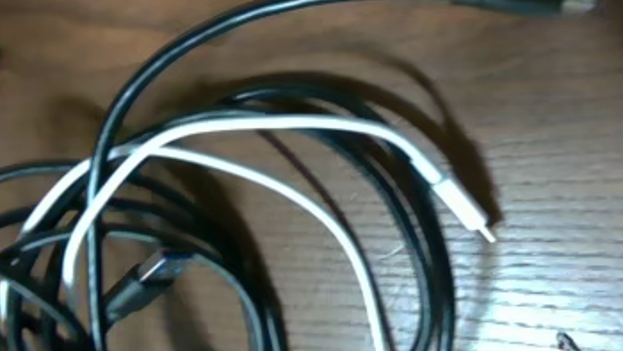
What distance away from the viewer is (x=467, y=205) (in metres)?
0.149

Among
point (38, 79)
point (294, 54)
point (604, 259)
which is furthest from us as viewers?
point (38, 79)

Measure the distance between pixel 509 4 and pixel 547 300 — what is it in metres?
0.077

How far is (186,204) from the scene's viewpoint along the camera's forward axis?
19.9 cm

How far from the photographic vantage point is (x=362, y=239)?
0.567 ft

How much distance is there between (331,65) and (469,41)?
40 millimetres

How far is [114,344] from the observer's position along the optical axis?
0.237 m

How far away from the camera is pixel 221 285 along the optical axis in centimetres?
20.4

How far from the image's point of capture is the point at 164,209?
0.200 m

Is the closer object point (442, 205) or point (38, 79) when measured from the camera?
point (442, 205)

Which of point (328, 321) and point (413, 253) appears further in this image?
point (328, 321)

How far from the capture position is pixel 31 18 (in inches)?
8.66

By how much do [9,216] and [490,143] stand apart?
178 millimetres

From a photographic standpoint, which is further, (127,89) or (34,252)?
(34,252)

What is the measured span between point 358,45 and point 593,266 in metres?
0.086

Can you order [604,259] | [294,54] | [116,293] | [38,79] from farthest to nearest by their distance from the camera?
1. [38,79]
2. [116,293]
3. [294,54]
4. [604,259]

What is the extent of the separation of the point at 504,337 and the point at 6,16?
0.205 metres

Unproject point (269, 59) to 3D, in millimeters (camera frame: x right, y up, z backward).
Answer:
(-12, 34, -176)

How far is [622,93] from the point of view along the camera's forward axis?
131 mm

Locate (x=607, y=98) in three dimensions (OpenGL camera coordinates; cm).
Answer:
(7.1, 1.8, -13.3)

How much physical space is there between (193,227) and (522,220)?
10.6 centimetres

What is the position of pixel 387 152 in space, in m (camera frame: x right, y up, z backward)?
(0.021, 0.006, -0.162)

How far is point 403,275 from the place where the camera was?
168 mm
